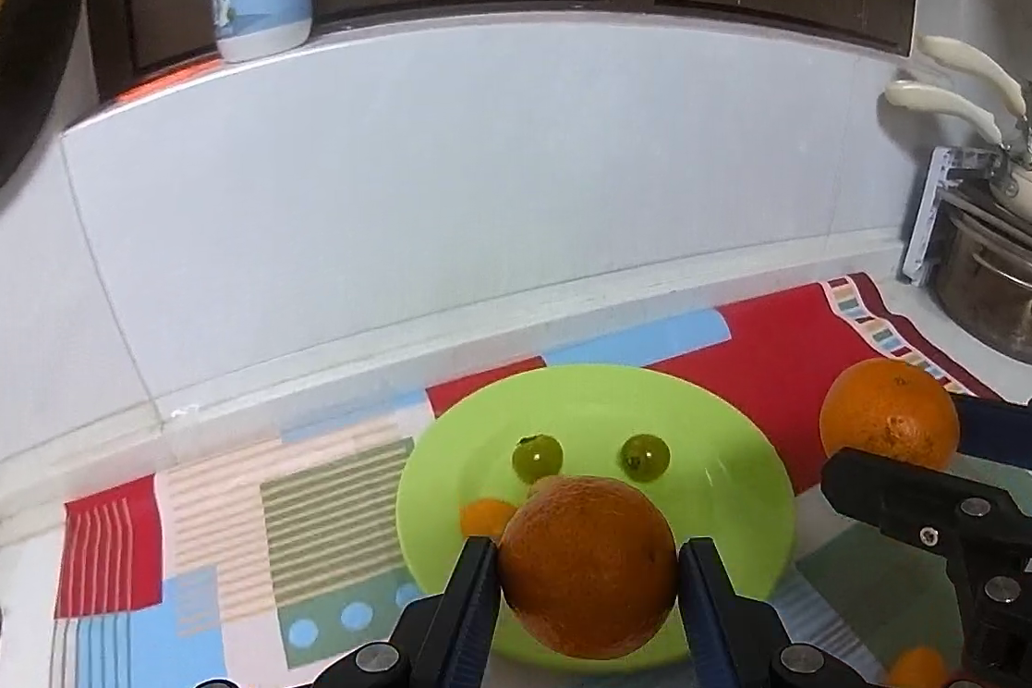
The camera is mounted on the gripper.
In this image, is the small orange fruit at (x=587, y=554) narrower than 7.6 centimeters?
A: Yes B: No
A
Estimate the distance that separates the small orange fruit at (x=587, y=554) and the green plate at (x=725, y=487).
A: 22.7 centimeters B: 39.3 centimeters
A
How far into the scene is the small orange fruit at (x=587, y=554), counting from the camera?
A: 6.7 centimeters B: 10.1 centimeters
B
